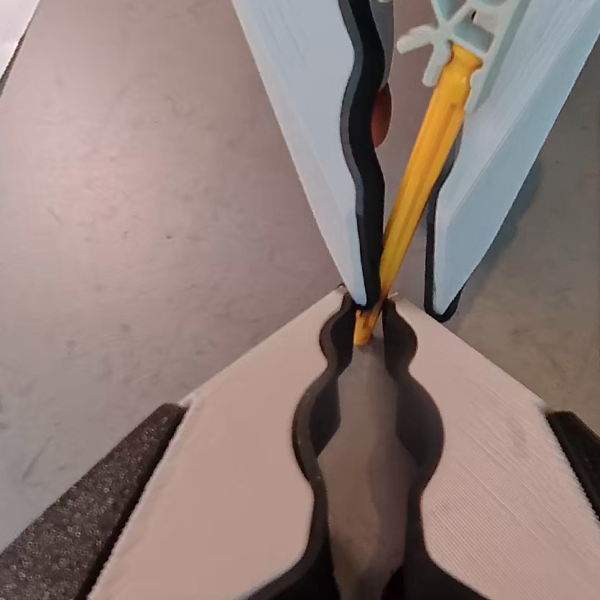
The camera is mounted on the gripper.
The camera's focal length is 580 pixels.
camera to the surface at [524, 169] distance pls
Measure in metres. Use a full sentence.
The distance from the camera to the surface at [524, 169] is 0.111 m.
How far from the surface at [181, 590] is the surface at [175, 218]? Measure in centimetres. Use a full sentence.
The direct distance between the surface at [175, 218] and the surface at [181, 590] works out to 13.7 cm.
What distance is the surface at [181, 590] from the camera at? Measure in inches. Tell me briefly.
The depth of the surface at [181, 590] is 2.6 in.
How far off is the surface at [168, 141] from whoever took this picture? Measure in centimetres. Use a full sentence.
Along the camera's viewing axis, the surface at [168, 141] is 20.2 cm out.
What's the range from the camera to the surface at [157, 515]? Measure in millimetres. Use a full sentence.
The camera sees the surface at [157, 515] at a depth of 78 mm.
